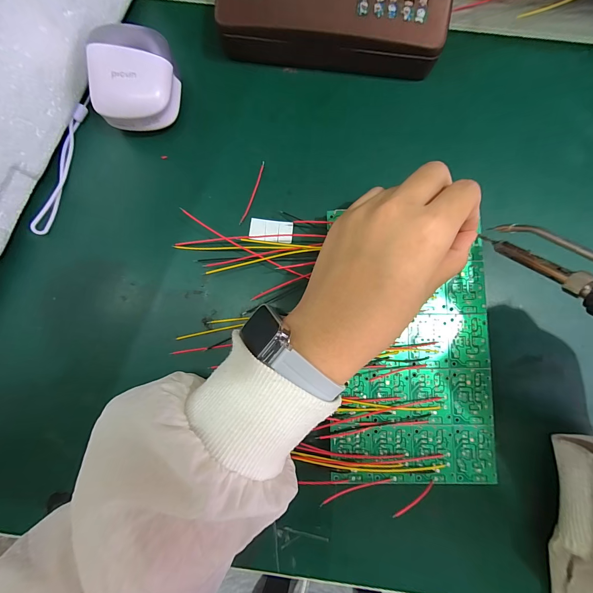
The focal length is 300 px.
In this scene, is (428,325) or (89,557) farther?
(428,325)

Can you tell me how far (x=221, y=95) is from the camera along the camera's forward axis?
22.1 cm

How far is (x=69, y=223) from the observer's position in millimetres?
220

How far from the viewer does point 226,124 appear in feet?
0.72

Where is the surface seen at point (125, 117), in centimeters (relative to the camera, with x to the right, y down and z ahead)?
(-11.5, -12.0, 20.1)

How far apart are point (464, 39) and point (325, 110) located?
118 millimetres

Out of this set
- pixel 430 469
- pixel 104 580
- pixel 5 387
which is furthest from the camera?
pixel 5 387

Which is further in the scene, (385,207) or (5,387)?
(5,387)

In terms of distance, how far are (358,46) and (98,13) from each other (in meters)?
0.18

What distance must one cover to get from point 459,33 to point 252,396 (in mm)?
296

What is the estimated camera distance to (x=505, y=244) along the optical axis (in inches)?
7.10

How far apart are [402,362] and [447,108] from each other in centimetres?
18.4

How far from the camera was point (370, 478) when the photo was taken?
0.19 metres

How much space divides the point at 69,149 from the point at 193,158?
0.09 meters

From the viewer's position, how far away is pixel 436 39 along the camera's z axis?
0.20m

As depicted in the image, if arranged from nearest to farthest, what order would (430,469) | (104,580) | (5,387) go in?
(104,580)
(430,469)
(5,387)

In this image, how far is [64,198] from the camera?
217mm

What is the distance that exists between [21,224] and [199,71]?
170 mm

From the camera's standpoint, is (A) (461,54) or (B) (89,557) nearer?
(B) (89,557)

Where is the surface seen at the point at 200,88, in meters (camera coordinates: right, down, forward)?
(-0.071, -0.153, 0.220)

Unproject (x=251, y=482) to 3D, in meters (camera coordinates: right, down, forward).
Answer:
(-0.022, 0.091, 0.146)

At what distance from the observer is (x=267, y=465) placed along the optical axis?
5.99 inches

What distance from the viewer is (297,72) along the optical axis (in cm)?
22.4
